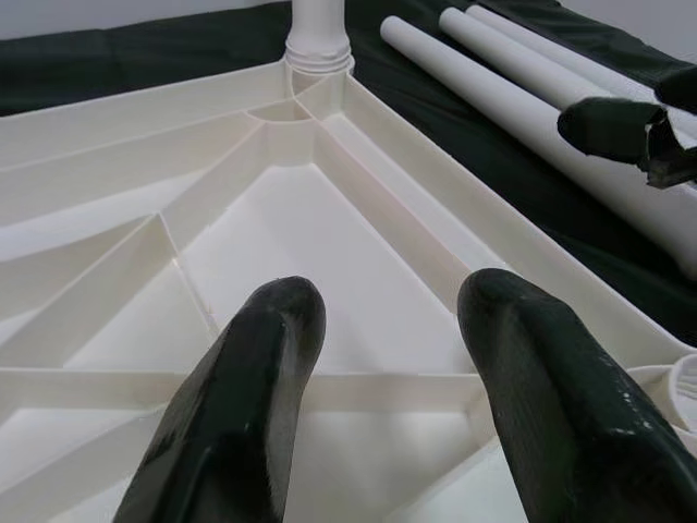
Distance from point (296, 174) to point (243, 88) in centimetres? Just the number.
=> 7.5
How far away does point (124, 34) sit from the point where this was shot in centimetres? Just the number.
=> 42.0
Estimate the camera's range to point (96, 280). (Unit: centimetres) Just the number.
=> 19.3
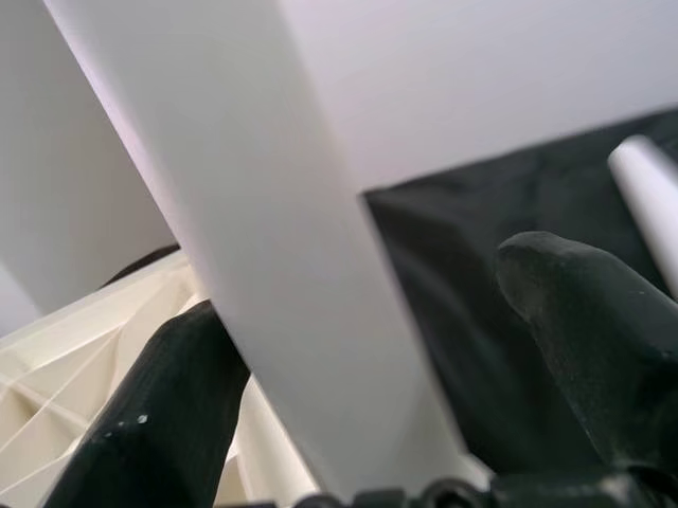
Distance from point (596, 436) to point (549, 300) in centimetres? Just the number.
=> 2.4
How far away does point (229, 423) sit from the point where this was shot in centimetres? Just the number.
=> 8.0
Estimate the camera's range to point (596, 436). (Unit: centimetres) Just the number.
=> 6.8
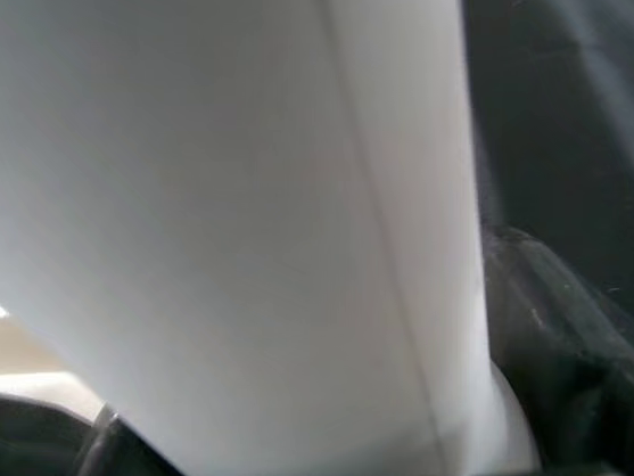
Distance from point (405, 187) to point (289, 335) in centimetres? Just the number.
=> 2.2
How far away does point (115, 227) sit from the point where this was shot in centimetres? Just the number.
=> 4.6
Estimate the camera's range to point (405, 187). (Unit: centimetres) Just the number.
=> 5.0
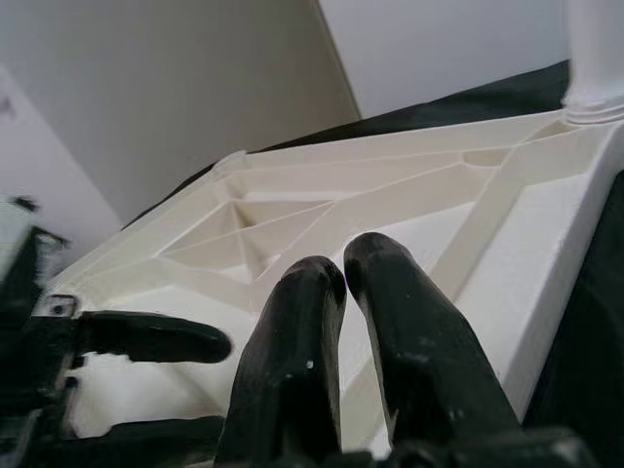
Distance from point (79, 329) to point (159, 330) in centimetres? Just the number.
=> 3.6
How far away does point (531, 448) sit from the point where this was shot in centimetres? Just the number.
=> 5.0
Estimate the camera's range to point (79, 329). (Unit: centimetres) Just the number.
=> 18.6
